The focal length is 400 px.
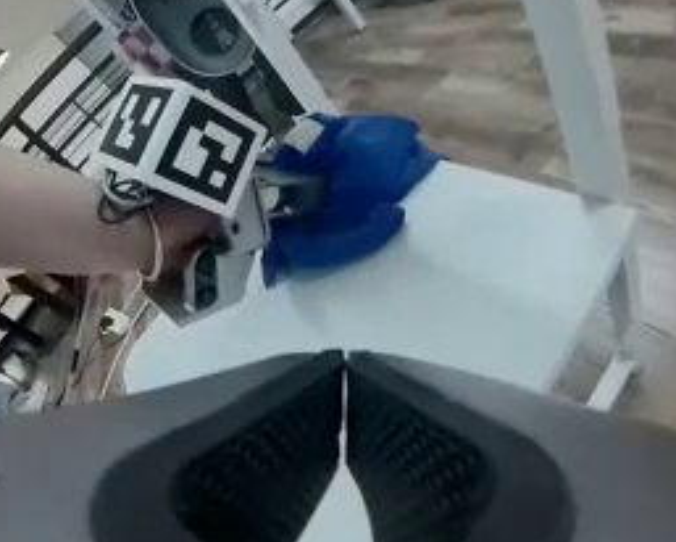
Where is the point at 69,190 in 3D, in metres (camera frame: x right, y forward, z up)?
(-0.171, 0.223, 0.042)

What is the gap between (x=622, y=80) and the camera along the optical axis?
0.712 metres

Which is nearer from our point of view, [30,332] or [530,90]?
[530,90]

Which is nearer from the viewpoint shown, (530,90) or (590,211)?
(590,211)

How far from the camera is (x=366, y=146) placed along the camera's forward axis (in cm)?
31.5

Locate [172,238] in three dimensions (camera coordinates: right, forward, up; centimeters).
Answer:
(-11.7, 27.3, 2.0)

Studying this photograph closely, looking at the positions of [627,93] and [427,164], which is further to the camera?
[627,93]

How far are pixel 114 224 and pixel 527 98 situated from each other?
0.979 meters

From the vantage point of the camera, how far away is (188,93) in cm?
20.5

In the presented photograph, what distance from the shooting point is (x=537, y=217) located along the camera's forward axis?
9.73 inches

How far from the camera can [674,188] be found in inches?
22.04

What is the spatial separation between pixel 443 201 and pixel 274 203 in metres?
0.133

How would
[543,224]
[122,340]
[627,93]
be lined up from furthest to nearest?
[122,340] > [627,93] > [543,224]

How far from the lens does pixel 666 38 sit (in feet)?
2.185

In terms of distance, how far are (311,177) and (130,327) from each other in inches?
57.00

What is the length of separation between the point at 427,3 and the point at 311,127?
1646mm

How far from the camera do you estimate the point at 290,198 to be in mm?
304

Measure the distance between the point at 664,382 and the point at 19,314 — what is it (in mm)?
3188

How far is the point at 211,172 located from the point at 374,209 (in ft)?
0.471

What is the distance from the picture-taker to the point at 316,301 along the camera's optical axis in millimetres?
338

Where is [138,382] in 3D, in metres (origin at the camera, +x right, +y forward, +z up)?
(-0.223, 0.437, -0.134)

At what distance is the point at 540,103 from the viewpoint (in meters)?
0.842

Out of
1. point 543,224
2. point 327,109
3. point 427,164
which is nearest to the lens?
point 543,224
